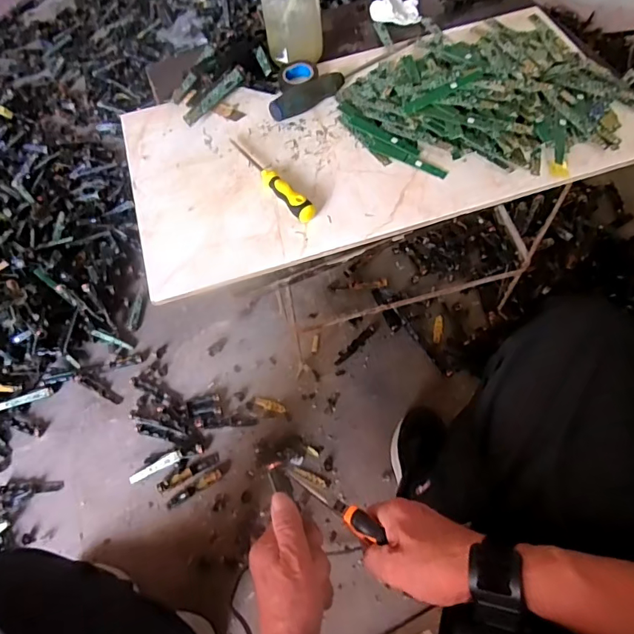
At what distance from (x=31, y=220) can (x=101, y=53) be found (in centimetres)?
58.1

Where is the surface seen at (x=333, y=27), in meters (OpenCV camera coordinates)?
(0.024, -0.410, 0.675)

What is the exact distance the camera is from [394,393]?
87.2 centimetres

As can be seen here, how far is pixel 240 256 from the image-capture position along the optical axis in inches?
19.58

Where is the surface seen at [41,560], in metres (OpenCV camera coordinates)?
(-0.217, 0.191, 0.384)

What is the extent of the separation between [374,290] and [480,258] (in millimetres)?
224

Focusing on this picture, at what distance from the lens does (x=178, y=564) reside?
2.477ft

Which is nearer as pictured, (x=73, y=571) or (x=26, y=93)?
(x=73, y=571)

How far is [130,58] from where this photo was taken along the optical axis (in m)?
1.261

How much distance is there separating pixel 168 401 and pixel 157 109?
1.648 feet

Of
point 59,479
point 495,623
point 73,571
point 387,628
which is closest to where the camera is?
point 495,623

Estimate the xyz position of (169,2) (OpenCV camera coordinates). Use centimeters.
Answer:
(-41.5, -88.5, 133.6)

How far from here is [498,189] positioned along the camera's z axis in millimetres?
521

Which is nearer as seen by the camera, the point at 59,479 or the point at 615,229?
the point at 59,479

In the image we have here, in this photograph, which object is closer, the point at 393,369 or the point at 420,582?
the point at 420,582

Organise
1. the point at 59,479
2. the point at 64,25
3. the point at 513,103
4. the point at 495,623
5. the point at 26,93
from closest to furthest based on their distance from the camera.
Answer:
1. the point at 495,623
2. the point at 513,103
3. the point at 59,479
4. the point at 26,93
5. the point at 64,25

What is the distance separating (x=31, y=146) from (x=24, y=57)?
1.077 ft

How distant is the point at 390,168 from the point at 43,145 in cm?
99.7

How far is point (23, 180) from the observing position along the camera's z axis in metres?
1.085

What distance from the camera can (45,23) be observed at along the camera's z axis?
4.435 ft

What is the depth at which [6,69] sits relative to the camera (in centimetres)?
127.4

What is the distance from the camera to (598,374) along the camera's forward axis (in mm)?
421

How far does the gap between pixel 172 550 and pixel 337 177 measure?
0.621 meters
